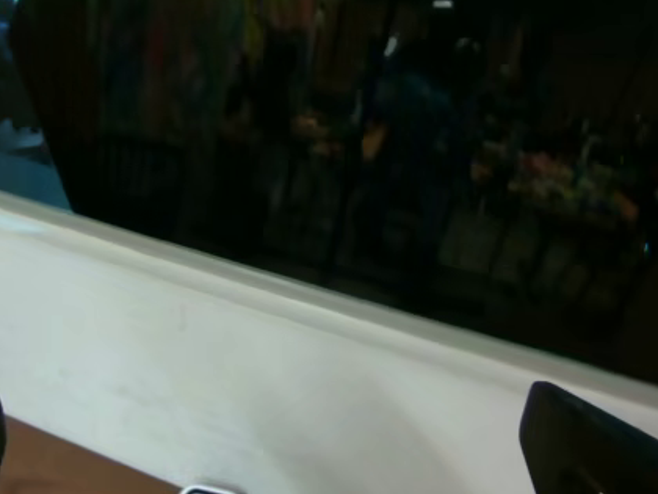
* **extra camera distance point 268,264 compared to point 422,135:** 9.9 cm
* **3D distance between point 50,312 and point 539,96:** 65.7 cm
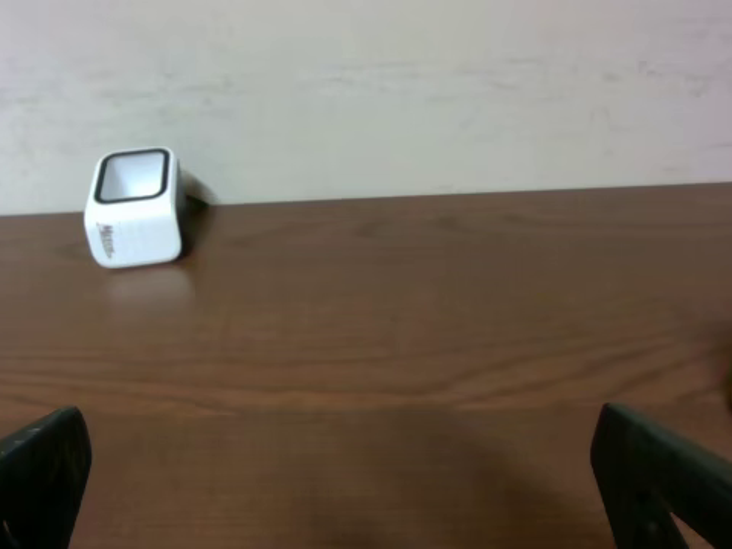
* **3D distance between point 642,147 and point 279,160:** 42.9 cm
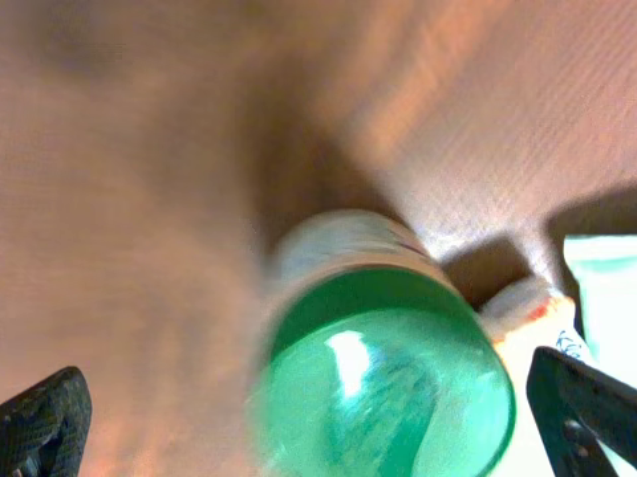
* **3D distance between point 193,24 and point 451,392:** 14.0 cm
